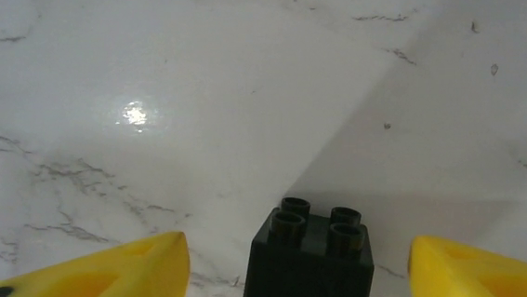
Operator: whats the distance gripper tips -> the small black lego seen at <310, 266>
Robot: That's about 4 mm.
